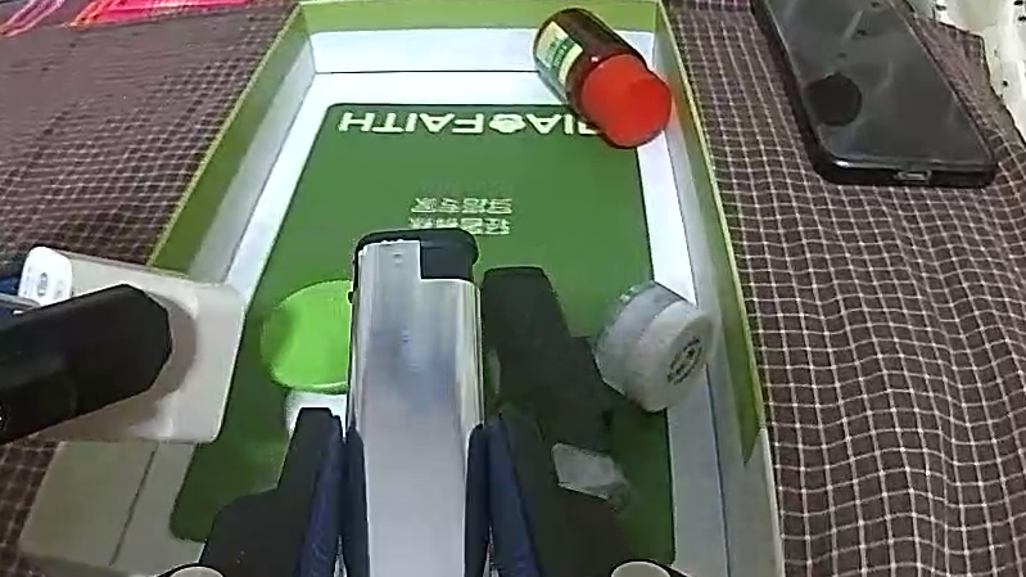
Looking at the red cap, how wide is it (centimetres)? Digits only.
=> 3.2
please estimate depth for the red cap
I need it in centimetres. Digits only.
=> 25.2
